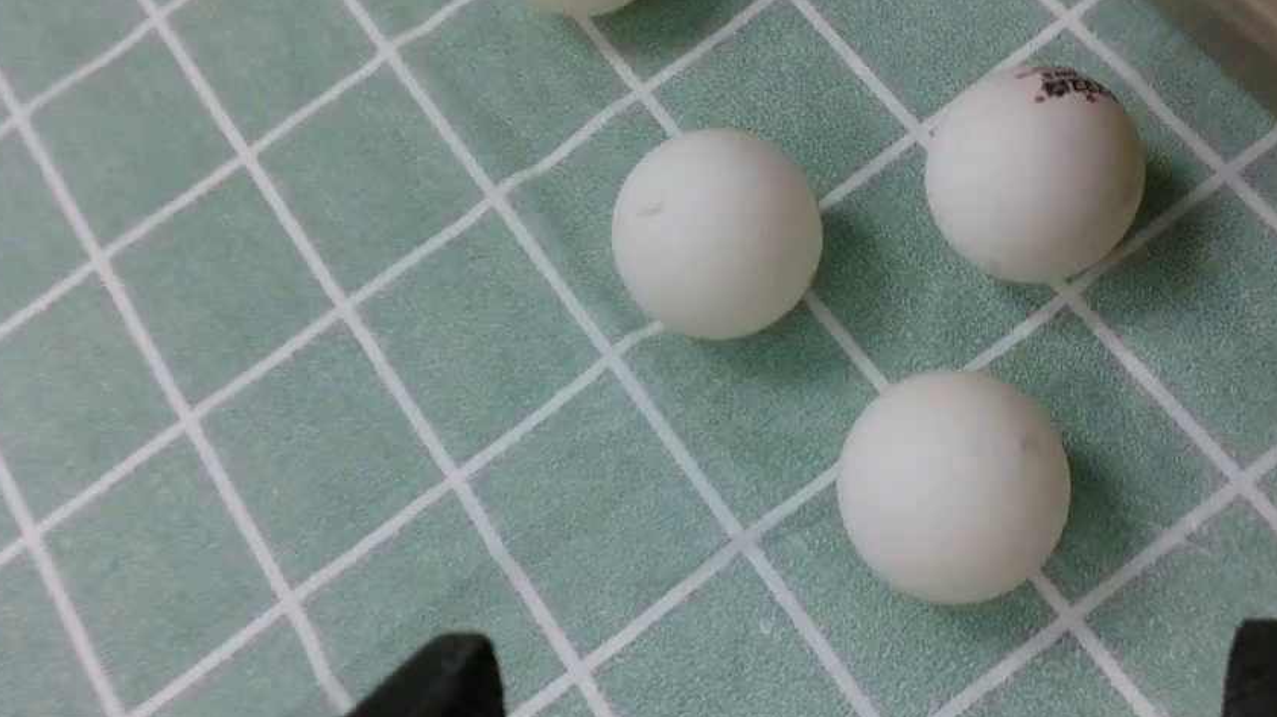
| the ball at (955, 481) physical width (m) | 0.039 |
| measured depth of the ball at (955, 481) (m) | 0.222 |
